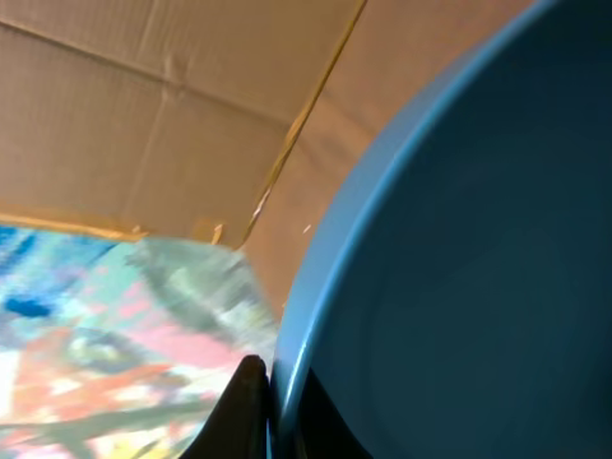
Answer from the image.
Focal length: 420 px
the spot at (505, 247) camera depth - 120 millimeters
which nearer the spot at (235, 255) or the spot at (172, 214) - The spot at (172, 214)
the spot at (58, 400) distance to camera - 674 millimeters
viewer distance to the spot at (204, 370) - 808 millimeters
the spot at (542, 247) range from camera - 124 millimeters
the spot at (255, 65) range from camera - 492 millimeters
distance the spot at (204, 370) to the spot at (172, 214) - 387 millimeters
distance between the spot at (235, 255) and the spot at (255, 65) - 304 millimeters
